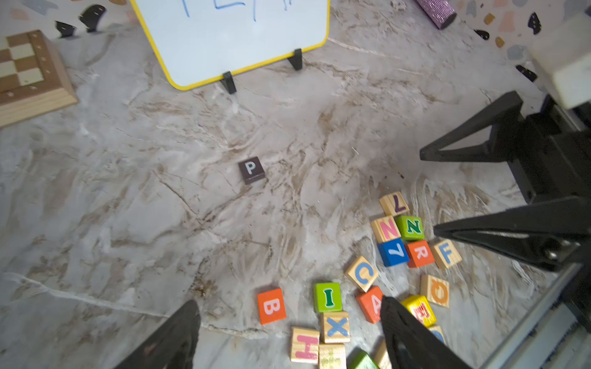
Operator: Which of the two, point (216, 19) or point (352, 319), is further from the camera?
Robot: point (216, 19)
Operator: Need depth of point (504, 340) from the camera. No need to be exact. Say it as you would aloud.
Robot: two hundred sixty-eight millimetres
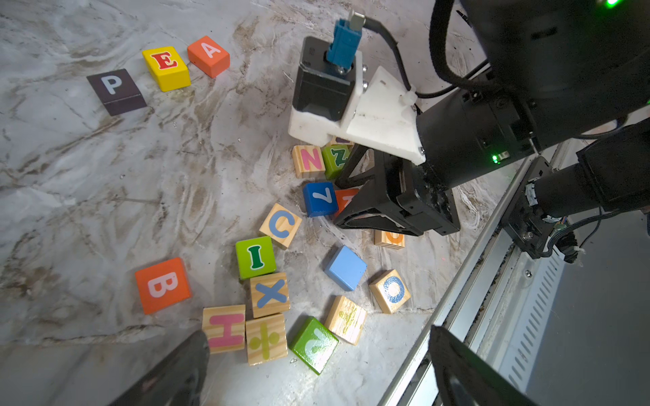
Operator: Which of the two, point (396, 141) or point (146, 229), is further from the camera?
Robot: point (146, 229)
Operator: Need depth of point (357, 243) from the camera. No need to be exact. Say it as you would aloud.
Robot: two hundred forty-five millimetres
